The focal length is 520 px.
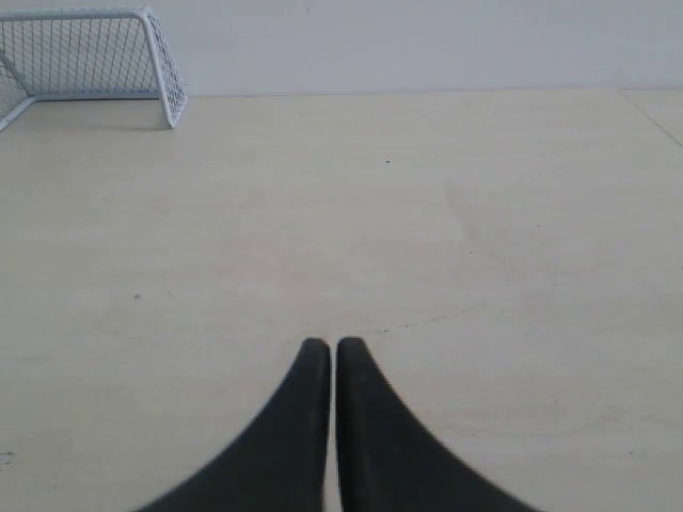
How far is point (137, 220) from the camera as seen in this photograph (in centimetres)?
45.1

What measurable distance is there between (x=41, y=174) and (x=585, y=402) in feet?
1.65

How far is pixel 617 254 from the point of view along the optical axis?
40.5cm

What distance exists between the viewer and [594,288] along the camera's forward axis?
1.234ft

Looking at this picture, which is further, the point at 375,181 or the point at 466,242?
the point at 375,181

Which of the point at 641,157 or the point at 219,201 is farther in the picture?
the point at 641,157

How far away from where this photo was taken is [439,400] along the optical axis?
0.30 metres

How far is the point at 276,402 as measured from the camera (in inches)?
3.42

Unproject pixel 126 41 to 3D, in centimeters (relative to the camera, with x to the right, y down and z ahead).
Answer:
(-24.0, -21.7, 59.8)

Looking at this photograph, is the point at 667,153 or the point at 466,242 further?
the point at 667,153

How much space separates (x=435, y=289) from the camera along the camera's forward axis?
1.239 ft

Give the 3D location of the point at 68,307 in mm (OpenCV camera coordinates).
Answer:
(-189, 52, 370)

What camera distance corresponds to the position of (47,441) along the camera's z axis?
29.0cm

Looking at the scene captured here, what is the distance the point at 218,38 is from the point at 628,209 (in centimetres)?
46.2

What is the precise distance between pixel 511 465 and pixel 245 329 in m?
0.18

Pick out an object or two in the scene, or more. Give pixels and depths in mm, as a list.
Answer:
- goal (91, 59): 613 mm

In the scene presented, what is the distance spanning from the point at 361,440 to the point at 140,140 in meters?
0.55

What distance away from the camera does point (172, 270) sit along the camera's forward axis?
39.9 cm
